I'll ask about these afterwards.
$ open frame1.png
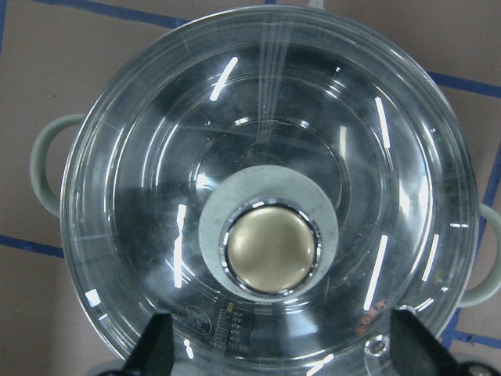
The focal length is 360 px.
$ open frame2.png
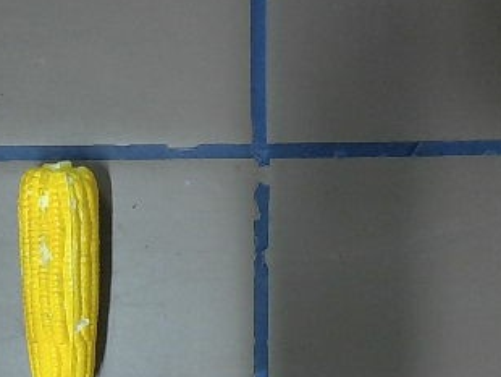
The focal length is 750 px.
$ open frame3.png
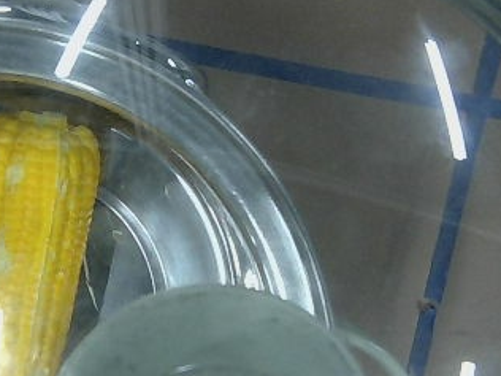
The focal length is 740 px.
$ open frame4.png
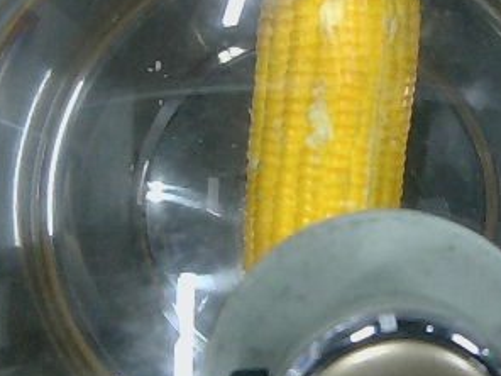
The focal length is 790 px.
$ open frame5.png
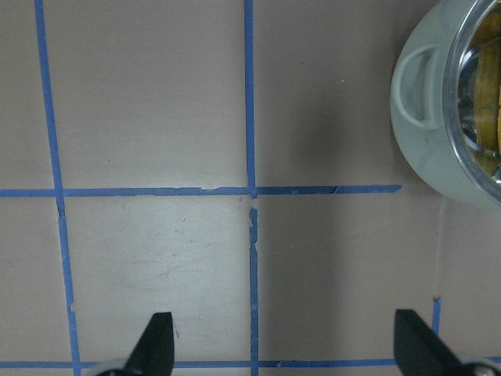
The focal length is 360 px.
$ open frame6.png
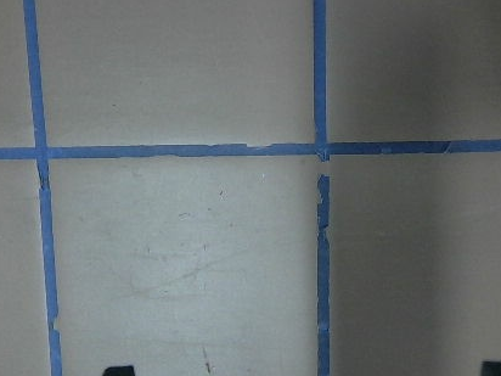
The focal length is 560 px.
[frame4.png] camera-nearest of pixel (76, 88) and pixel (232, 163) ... Pixel (76, 88).
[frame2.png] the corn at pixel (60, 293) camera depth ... 18 inches.
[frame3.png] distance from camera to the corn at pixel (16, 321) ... 11 inches.
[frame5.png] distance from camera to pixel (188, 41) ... 16 inches.
